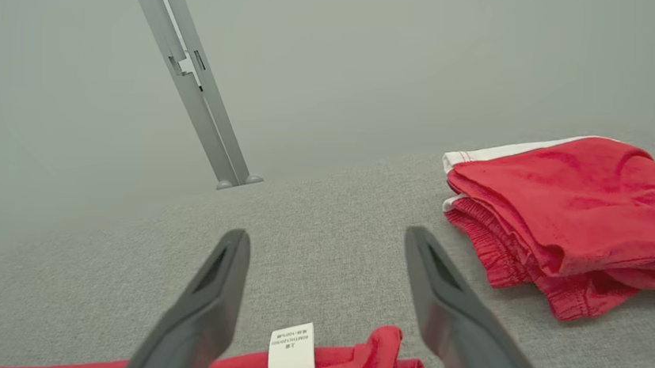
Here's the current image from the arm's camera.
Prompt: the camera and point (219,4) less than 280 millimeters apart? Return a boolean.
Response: false

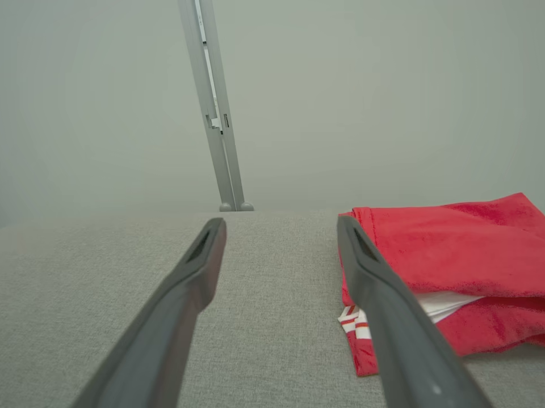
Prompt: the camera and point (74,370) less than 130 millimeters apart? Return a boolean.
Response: false

